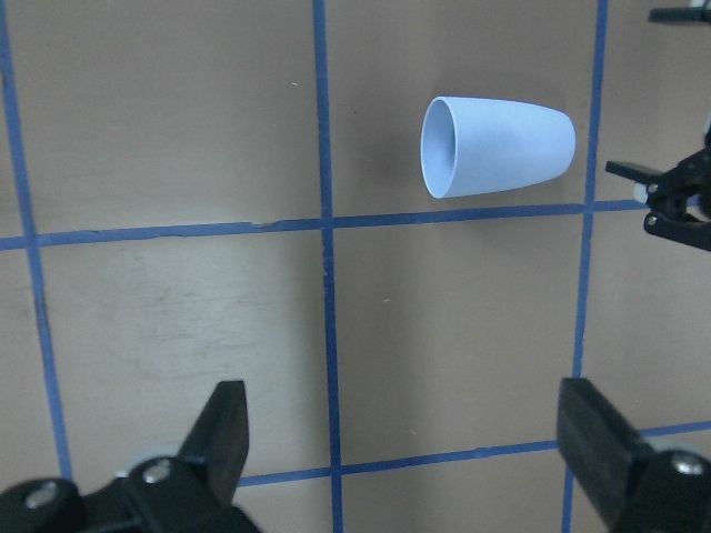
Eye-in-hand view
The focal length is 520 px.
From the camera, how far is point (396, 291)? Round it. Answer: 44 centimetres
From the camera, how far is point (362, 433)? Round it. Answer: 47 centimetres
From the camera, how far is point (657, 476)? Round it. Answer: 10 centimetres
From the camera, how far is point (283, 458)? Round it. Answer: 47 centimetres
